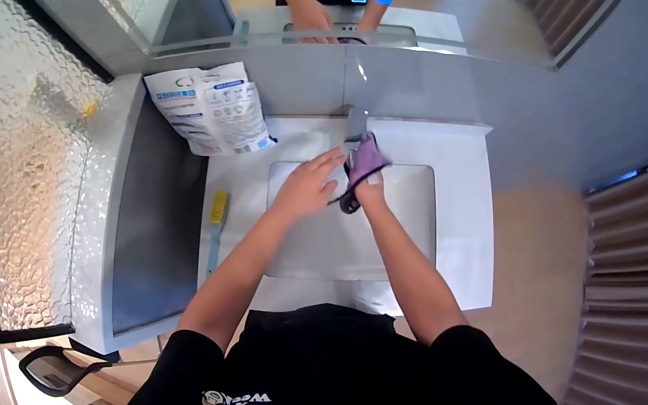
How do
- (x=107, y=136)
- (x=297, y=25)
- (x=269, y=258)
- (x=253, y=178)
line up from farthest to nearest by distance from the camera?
(x=253, y=178) → (x=297, y=25) → (x=107, y=136) → (x=269, y=258)

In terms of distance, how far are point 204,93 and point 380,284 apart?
23.79 inches

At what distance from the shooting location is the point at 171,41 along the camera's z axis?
61.1 centimetres

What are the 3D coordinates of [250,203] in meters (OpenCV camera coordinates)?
(-0.191, 0.004, 0.744)

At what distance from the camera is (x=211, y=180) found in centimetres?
75.2

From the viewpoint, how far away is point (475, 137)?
744mm

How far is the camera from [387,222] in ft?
1.696

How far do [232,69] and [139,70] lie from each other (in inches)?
8.98

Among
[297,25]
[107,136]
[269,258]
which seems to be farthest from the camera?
[297,25]

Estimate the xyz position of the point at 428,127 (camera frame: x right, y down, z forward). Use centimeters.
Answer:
(29.0, -19.9, 74.7)

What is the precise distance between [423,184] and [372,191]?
264mm

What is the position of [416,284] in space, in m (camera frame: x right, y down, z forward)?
(0.144, 0.130, 0.428)

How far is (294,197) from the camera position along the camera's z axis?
49.5 centimetres

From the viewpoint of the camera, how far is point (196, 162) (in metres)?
0.839

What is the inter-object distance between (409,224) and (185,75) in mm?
660

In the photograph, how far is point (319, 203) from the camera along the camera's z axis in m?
0.517

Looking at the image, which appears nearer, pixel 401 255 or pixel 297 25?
pixel 401 255

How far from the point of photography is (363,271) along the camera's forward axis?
2.583ft

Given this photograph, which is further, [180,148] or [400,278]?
[180,148]

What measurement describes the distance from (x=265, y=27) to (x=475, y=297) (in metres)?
1.089

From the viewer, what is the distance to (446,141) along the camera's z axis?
739 mm

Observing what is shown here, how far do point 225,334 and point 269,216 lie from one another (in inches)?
7.97

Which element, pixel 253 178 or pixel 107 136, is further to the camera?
pixel 253 178
